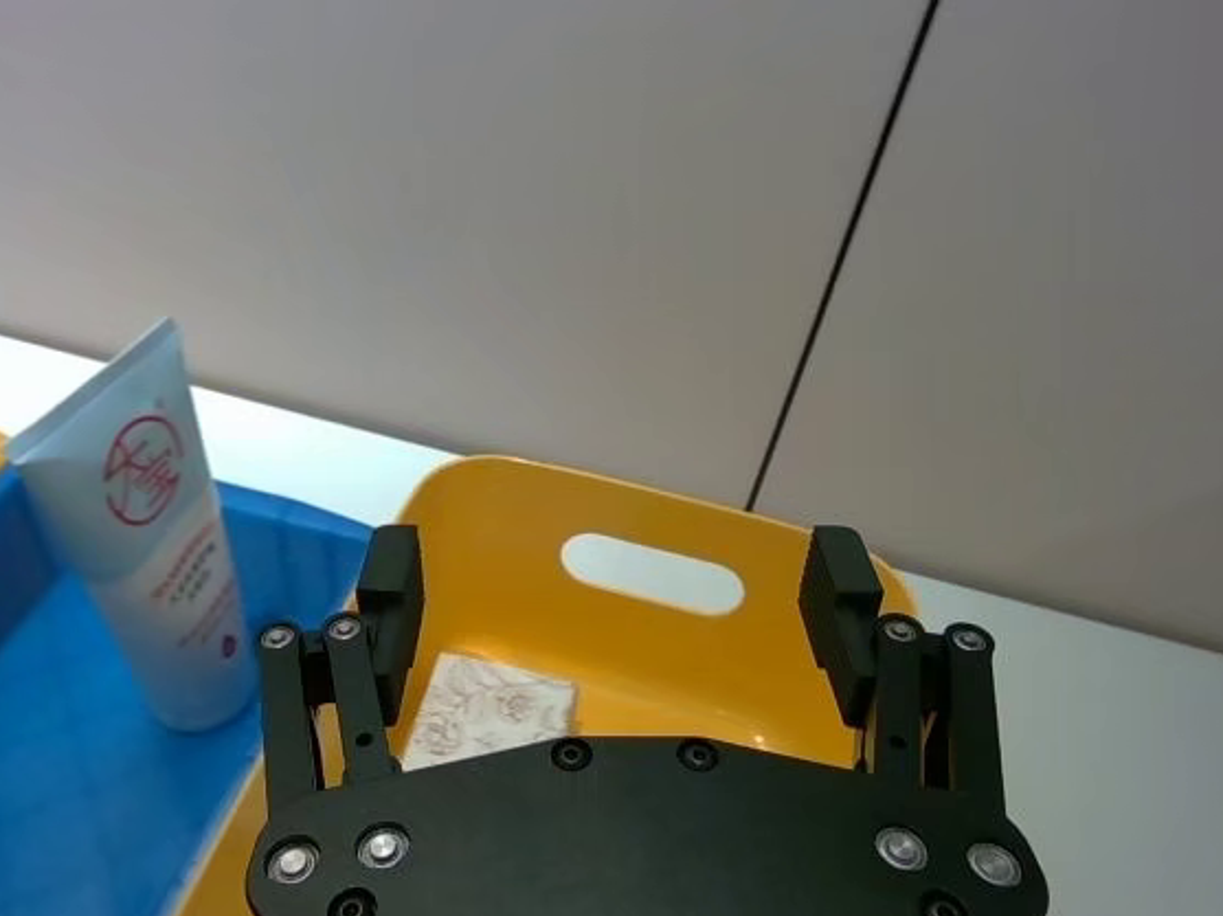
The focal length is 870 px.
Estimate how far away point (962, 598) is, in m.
0.477
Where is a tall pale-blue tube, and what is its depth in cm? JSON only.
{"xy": [161, 528], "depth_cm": 30.3}
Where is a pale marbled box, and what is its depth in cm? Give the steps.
Position in the image: (486, 717)
Opposite edges: (420, 711), (576, 711)
Span in the image = 576 − 420 = 156 px
True span ≈ 6.8 cm
Depth = focal length × true span / span in the image = 870 × 6.8 / 156 = 37.9 cm
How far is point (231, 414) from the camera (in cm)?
52.8
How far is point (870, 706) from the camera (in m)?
0.152
